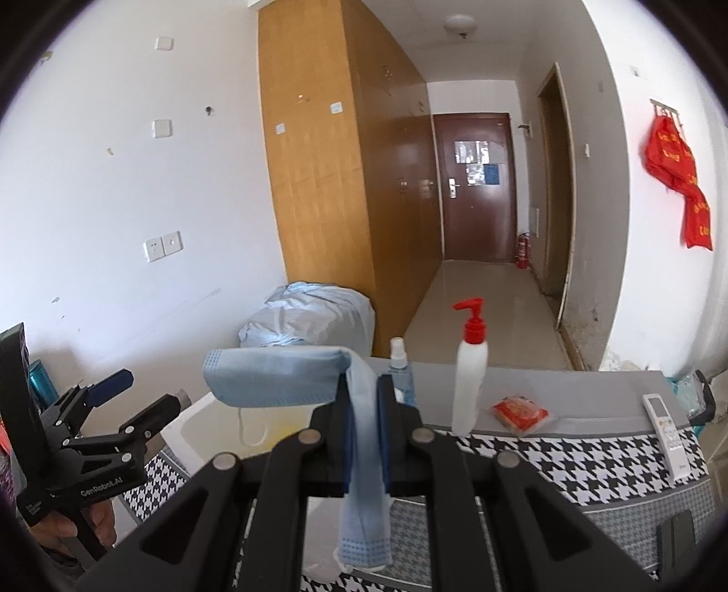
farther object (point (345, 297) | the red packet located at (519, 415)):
Point (345, 297)
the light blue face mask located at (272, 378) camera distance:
0.12 meters
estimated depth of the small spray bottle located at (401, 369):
0.39 meters
